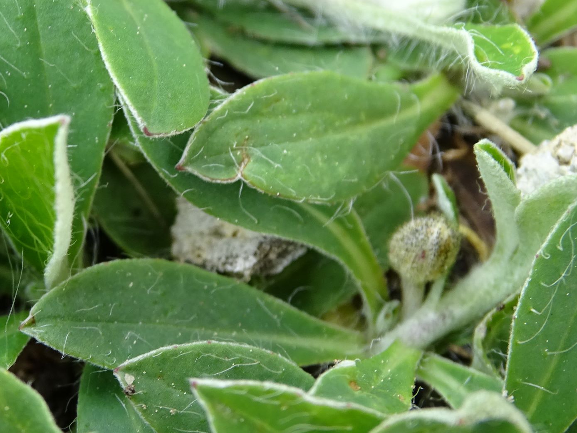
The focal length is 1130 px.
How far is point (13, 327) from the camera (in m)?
0.099
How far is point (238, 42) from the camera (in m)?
0.119
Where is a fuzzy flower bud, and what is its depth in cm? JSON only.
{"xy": [424, 248], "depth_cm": 10.3}
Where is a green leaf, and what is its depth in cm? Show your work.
Location: (175, 314)
Endpoints: (33, 306), (359, 337)
Span in the image = √((359 − 33)² + (337 − 306)²) = 327 px
Physical span ≈ 2.9 cm
Distance = focal length × physical span / span in the image = 1130 × 2.9 / 327 = 10.0 cm
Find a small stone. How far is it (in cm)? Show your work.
Location: (228, 245)
Endpoints: (171, 230), (292, 261)
Span in the image = √((292 − 171)² + (261 − 230)²) = 125 px
Physical span ≈ 1.2 cm
Distance = focal length × physical span / span in the image = 1130 × 1.2 / 125 = 10.8 cm
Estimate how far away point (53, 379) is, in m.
0.110
